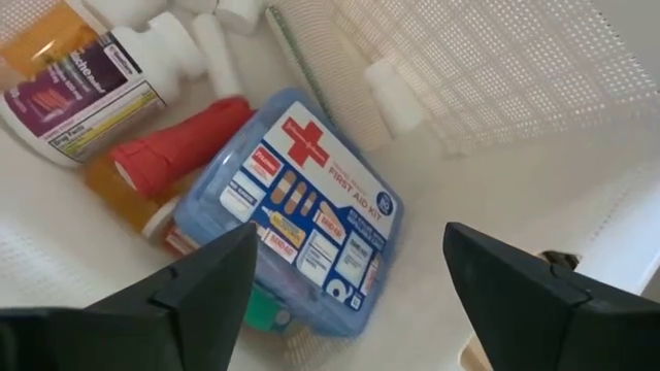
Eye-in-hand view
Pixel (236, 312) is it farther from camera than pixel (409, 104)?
No.
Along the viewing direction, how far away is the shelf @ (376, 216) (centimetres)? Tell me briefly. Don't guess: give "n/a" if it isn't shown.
n/a
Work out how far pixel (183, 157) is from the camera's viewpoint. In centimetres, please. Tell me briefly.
It's roughly 25.6 centimeters from the lens.
